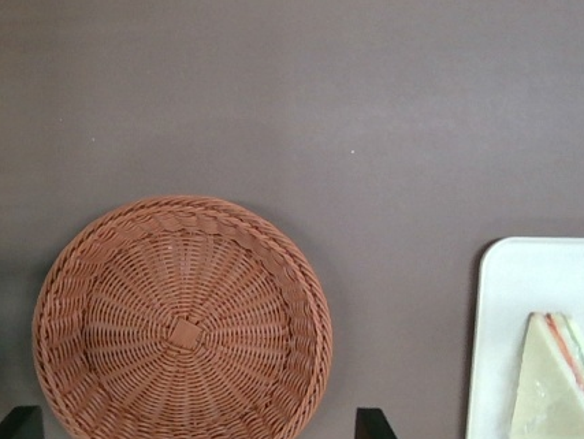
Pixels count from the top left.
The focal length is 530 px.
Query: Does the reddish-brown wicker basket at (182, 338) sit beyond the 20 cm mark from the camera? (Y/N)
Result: Y.
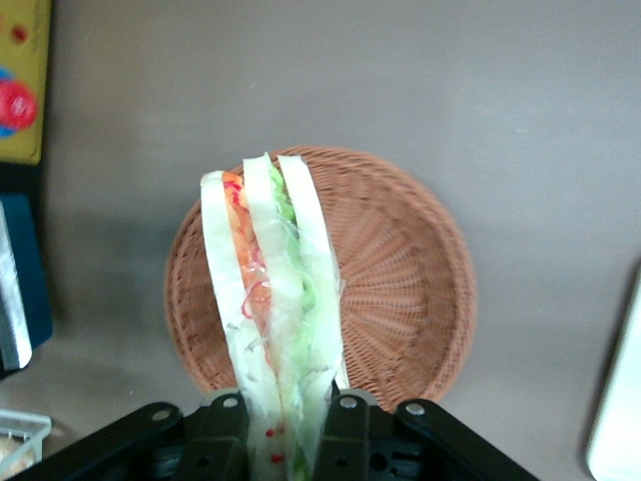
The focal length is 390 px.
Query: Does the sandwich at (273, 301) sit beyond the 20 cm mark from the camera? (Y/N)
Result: N.
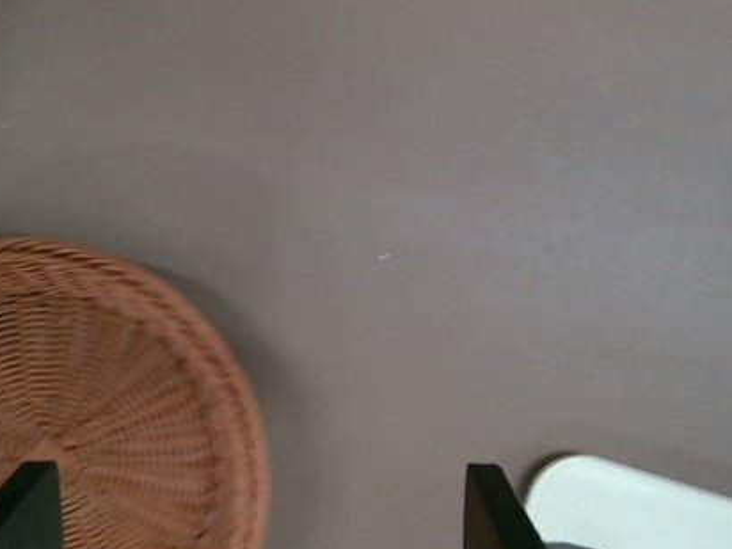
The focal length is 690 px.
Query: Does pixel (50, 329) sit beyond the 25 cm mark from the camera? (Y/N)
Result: Y.
